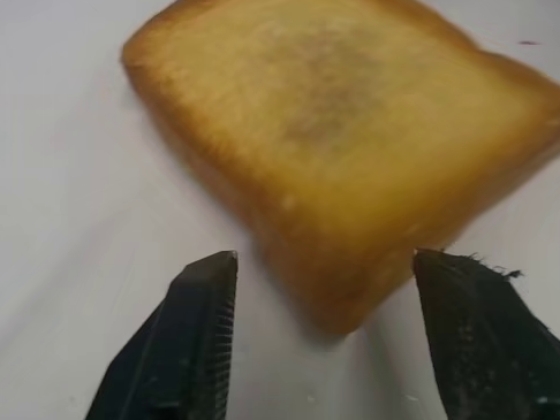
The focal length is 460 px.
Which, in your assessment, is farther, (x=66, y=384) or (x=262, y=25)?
(x=262, y=25)

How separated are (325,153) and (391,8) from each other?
0.07m

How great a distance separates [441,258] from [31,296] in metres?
0.11

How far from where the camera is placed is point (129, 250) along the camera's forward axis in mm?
139

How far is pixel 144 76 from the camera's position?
154 mm

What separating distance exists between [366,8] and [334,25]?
15 millimetres

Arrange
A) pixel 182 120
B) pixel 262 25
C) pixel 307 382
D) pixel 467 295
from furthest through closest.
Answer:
pixel 262 25 → pixel 182 120 → pixel 307 382 → pixel 467 295

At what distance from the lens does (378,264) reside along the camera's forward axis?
0.11 m

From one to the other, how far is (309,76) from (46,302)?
10.4cm

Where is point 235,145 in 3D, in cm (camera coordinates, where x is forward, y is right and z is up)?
(12.9, -1.2, 1.8)

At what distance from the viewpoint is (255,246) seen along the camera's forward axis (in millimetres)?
138

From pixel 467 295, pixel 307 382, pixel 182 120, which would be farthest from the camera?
pixel 182 120

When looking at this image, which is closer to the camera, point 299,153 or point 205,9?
point 299,153

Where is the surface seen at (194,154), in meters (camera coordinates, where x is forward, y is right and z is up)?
(0.134, -0.025, 0.016)

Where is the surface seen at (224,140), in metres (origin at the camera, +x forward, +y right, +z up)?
(0.131, -0.016, 0.020)

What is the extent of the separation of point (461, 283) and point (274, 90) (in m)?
0.09

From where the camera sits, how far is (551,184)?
14.7 cm

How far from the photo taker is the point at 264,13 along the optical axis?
171 mm

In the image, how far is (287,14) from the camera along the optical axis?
0.556 ft

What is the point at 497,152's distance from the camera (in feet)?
0.41

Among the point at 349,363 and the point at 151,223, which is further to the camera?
the point at 151,223

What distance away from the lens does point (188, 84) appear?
0.486 feet
